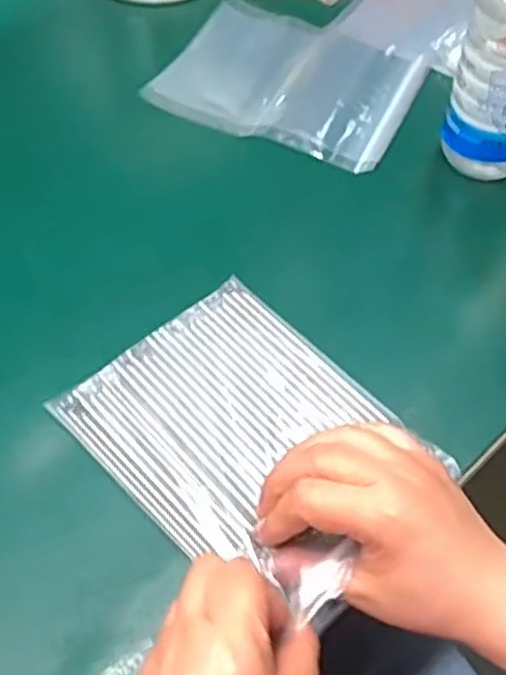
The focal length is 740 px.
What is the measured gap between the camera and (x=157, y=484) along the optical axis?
392 millimetres

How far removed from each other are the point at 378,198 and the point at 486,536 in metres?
0.298

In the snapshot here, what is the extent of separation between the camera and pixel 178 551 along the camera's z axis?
1.250 feet

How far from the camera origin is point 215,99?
1.984 feet

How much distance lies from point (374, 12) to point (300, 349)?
1.339 feet

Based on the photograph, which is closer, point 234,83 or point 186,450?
point 186,450

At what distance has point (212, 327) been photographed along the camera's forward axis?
45.0cm

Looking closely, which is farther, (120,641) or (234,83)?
(234,83)

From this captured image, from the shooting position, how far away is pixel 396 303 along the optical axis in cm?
59.9

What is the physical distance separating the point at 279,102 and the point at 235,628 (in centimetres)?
44.2

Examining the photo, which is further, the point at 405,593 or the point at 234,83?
the point at 234,83

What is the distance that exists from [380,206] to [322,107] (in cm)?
10.2

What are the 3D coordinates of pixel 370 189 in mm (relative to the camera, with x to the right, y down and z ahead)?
(91, -113, 567)

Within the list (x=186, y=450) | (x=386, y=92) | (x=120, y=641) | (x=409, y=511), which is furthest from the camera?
(x=386, y=92)

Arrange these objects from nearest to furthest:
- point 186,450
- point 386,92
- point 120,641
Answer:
point 120,641, point 186,450, point 386,92

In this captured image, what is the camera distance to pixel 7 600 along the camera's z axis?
379 millimetres

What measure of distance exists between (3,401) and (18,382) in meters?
0.015

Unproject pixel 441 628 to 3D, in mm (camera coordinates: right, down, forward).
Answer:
(86, 133, 331)

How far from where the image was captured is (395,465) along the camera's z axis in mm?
341

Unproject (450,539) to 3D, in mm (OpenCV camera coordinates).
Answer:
(90, 92, 331)

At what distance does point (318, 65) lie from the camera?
0.639m

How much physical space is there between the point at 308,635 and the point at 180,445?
12.3 centimetres

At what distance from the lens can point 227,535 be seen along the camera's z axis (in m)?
0.366
